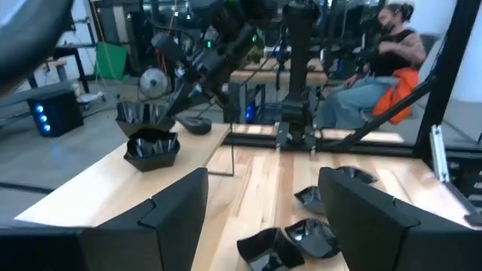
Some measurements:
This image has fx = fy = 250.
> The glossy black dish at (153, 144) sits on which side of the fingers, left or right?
Left.
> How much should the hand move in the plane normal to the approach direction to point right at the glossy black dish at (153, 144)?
Left 0.173 m, down 0.105 m.
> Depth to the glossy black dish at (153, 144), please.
~0.441 m.
